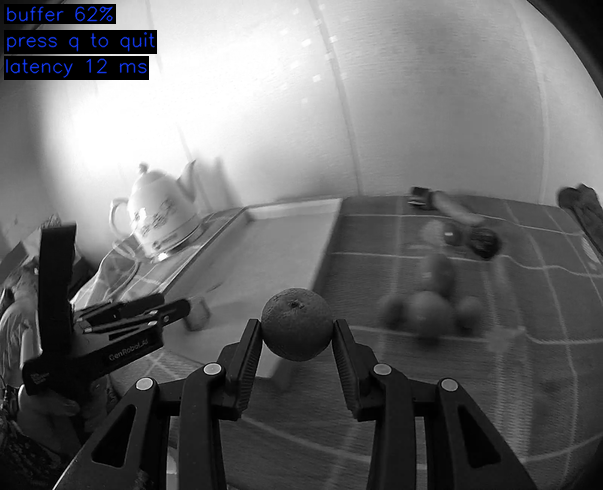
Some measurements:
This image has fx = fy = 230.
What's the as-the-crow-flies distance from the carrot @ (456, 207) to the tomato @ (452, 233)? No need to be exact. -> 7 centimeters
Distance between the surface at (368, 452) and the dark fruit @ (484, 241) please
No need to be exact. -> 24 centimeters
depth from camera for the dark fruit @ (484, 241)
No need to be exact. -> 20 centimeters
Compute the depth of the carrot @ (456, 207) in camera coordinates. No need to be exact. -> 26 centimeters
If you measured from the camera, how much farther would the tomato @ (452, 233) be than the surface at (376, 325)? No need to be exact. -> 4 centimeters
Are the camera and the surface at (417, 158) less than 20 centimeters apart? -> nope
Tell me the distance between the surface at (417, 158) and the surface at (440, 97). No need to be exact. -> 12 centimeters
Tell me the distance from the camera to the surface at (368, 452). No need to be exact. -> 10 centimeters
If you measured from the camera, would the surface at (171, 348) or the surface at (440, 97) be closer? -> the surface at (171, 348)
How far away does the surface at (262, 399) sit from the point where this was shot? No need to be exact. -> 15 centimeters
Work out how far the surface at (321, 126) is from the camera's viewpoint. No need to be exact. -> 36 centimeters
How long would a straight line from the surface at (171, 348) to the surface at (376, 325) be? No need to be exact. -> 21 centimeters
